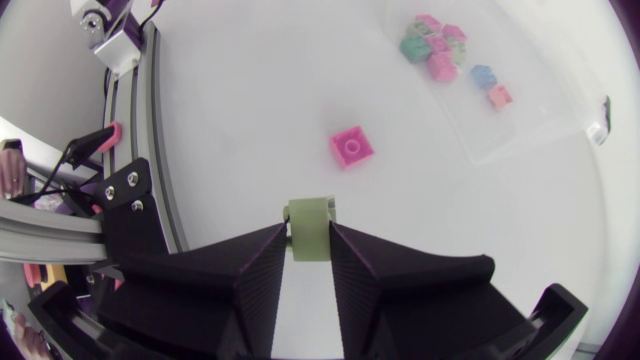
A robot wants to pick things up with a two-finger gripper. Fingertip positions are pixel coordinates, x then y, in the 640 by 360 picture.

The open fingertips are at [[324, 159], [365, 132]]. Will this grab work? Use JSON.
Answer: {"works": true}

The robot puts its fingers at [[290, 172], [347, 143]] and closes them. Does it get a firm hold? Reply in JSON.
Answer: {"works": false, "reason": "finger_hits_object"}

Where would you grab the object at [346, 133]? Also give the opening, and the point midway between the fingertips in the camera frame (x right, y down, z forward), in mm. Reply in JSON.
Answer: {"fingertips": [[325, 164], [372, 141]], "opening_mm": 54, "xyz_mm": [38, -16, 219]}

